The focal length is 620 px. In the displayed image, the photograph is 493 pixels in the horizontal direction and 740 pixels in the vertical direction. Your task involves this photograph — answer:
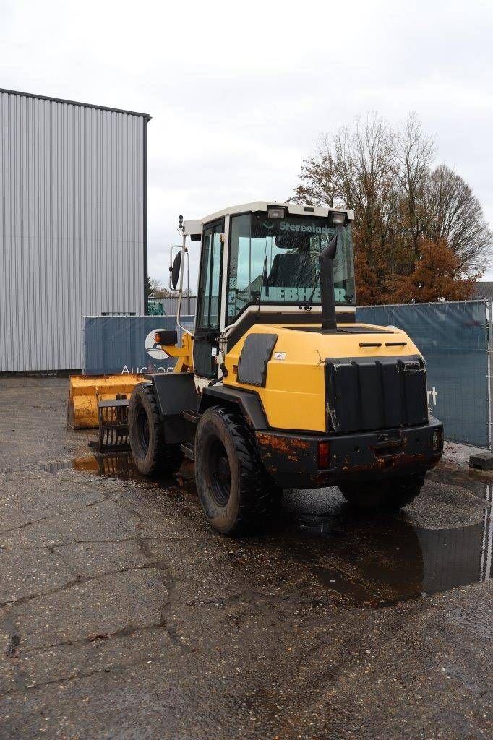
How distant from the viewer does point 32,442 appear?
30.9ft

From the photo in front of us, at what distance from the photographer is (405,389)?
5.04 metres

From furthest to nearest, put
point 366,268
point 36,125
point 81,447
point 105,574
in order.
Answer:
point 366,268
point 36,125
point 81,447
point 105,574

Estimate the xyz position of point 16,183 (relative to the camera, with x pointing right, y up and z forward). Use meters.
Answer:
(-7.17, 5.82, 19.20)

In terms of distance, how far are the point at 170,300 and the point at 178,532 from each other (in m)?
37.0

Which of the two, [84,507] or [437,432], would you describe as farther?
[84,507]

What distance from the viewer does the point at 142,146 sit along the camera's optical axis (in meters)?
20.9

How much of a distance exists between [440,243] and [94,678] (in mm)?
28270

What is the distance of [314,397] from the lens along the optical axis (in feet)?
15.4

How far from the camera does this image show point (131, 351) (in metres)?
14.5

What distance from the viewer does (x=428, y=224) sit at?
111 ft

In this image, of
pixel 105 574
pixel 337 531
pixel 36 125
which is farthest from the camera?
pixel 36 125

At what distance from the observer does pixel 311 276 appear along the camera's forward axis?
5930 millimetres

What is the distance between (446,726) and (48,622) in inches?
94.4

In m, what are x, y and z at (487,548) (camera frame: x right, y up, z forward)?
(2.03, -1.50, 5.18)

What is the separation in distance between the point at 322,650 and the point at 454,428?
18.3 ft

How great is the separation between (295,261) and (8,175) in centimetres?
1622

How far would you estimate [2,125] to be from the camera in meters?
19.0

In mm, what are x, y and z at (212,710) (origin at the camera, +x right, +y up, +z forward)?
(-166, -1684, 3045)

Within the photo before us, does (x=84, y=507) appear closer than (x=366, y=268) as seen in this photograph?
Yes

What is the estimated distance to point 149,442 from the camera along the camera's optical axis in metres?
7.14

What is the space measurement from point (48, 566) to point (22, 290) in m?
16.2

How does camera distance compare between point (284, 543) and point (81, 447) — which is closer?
point (284, 543)
